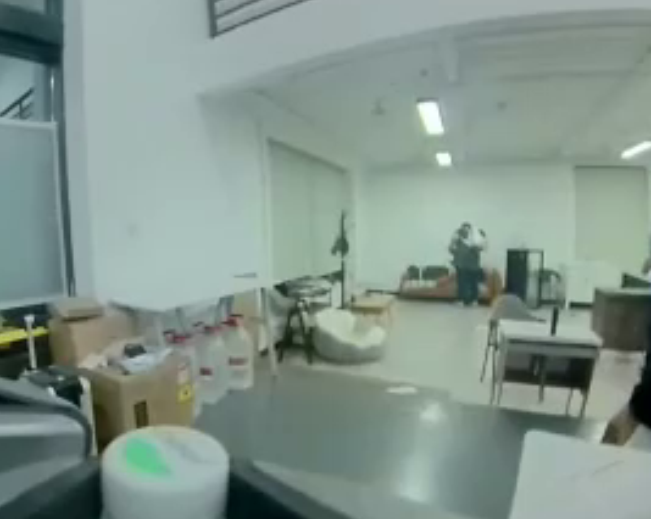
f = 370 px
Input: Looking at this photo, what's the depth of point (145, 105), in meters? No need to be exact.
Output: 2.40m
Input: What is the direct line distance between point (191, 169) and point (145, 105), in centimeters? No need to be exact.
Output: 68cm
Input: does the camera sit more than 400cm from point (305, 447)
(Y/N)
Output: N
